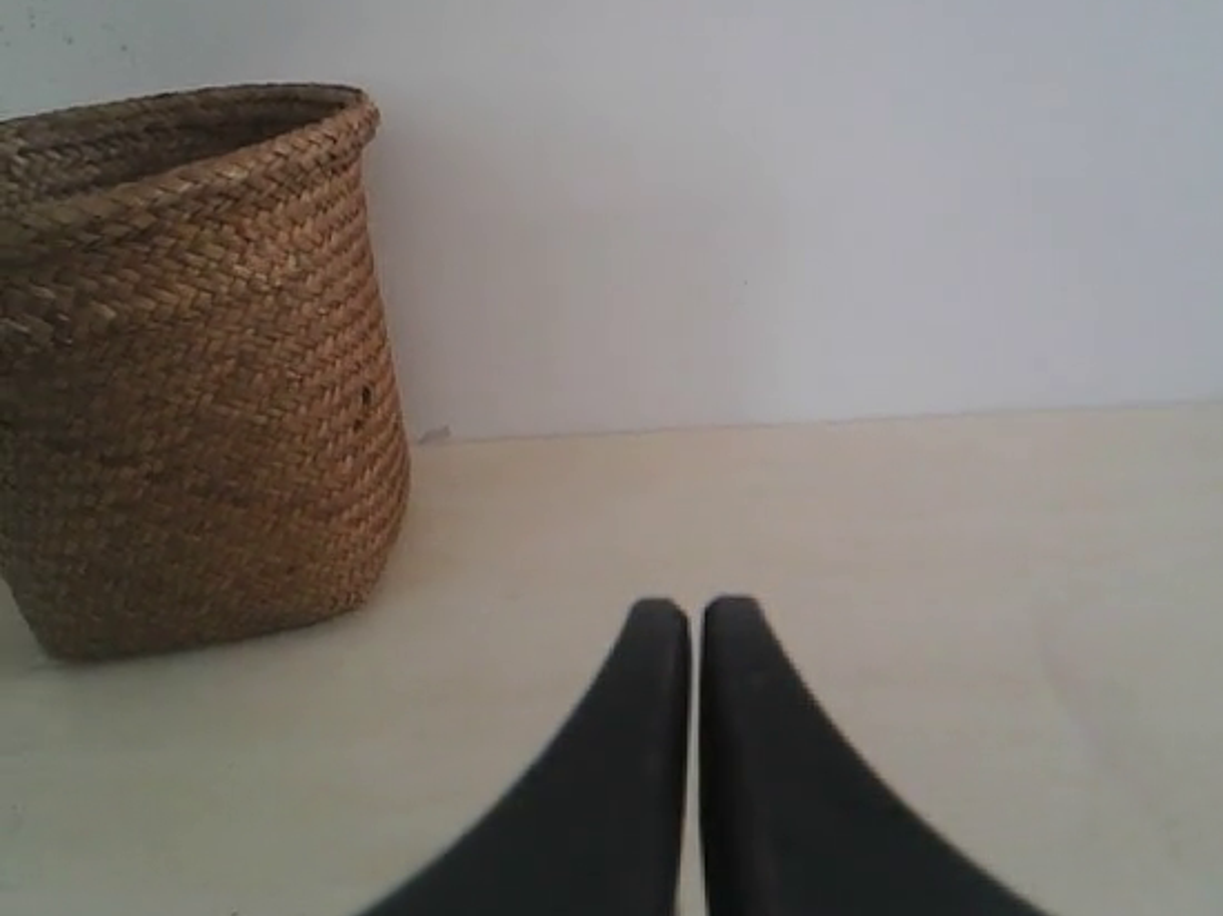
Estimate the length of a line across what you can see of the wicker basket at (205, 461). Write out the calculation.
Physical size ≈ 30.4 cm
Opposite edges: (166, 97), (216, 642)
Apparent size = sqrt((216 - 166)^2 + (642 - 97)^2) = 547 px
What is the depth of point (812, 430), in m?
0.689
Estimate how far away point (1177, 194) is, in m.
0.620
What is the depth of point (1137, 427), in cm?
65.5
